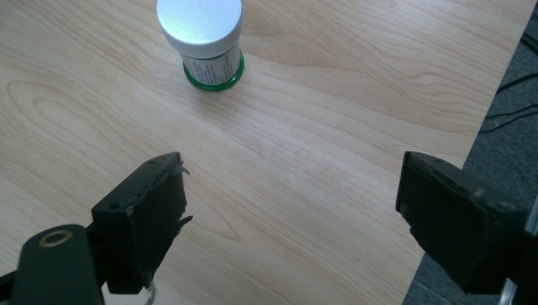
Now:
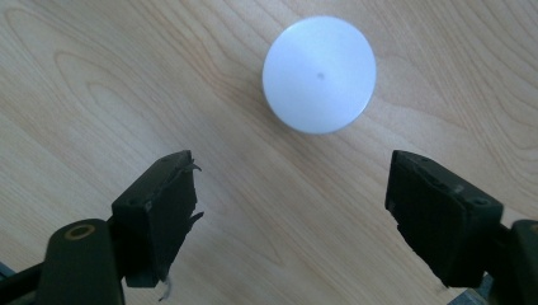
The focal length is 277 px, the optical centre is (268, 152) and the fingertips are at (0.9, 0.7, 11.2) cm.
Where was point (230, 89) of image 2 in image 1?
[158, 82]
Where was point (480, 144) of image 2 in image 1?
[378, 81]
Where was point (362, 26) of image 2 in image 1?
[251, 19]
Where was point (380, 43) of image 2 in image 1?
[268, 28]
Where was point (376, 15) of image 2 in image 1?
[259, 11]
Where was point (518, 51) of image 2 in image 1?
[370, 14]
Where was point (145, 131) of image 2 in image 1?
[86, 131]
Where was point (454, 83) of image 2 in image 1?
[335, 42]
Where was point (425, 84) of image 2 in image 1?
[313, 47]
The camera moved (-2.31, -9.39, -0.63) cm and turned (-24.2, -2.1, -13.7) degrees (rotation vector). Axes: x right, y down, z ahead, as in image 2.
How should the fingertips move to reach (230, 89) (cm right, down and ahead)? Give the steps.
Same point in image 1: (158, 82)
Lens distortion: small
With the camera's turn undone = (158, 82) rotated by (24.2, 2.1, 13.7) degrees = (183, -96)
Disparity in y = -96 − 89 = -185 px
Pixels from centre = -96 − 152 = -248 px
Depth = (focal length × move down − pixels from centre × move ahead) ÷ disparity = (277 × (-9.39) − (-248) × (-0.63)) ÷ (-185) = (-2601.03 − 156.24) ÷ (-185) = -2757.27 ÷ (-185) = 14.9 cm
Right of the camera = (x − centre x) × depth ÷ focal length = (230 − 268) × 14.9 ÷ 277 = -2.0 cm
Down from the camera = (y − centre y) × depth ÷ focal length = (89 − 152) × 14.9 ÷ 277 = -3.4 cm
From the fingertips = (right, down, depth) − fingertips = (-2.0, -3.4, 14.9) − (0.9, 0.7, 11.2) = (-2.9, -4.1, 3.7) cm
Would the fingertips close on that exact spot? no
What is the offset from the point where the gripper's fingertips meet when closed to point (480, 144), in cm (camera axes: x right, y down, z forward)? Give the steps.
Same point in image 1: (378, 81)
Lens distortion: small
With the camera's turn undone = (378, 81) rotated by (24.2, 2.1, 13.7) degrees = (448, -30)
Disparity in y = -30 − 144 = -174 px
Pixels from centre = -30 − 152 = -182 px
Depth = (focal length × move down − pixels from centre × move ahead) ÷ disparity = (277 × (-9.39) − (-182) × (-0.63)) ÷ (-174) = (-2601.03 − 114.66) ÷ (-174) = -2715.69 ÷ (-174) = 15.6 cm
Right of the camera ≈ 12.1 cm
Down from the camera ≈ -0.5 cm
From the fingertips = (right, down, depth) − fingertips = (12.1, -0.5, 15.6) − (0.9, 0.7, 11.2) = (11.2, -1.2, 4.4) cm
Would the fingertips close on that exact spot? no
